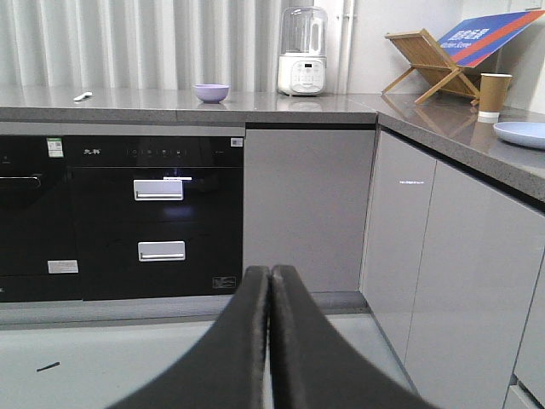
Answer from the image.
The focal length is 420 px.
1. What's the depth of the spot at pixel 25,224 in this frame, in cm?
Maybe 147.1 centimetres.
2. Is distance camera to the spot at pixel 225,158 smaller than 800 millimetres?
Nope.
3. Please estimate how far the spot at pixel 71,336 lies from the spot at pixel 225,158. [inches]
I get 34.2 inches.
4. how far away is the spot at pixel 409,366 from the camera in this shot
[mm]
The camera is 1247 millimetres from the spot at pixel 409,366.
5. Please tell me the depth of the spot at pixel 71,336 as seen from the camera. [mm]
1569 millimetres.
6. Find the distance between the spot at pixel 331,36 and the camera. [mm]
1966 millimetres from the camera.
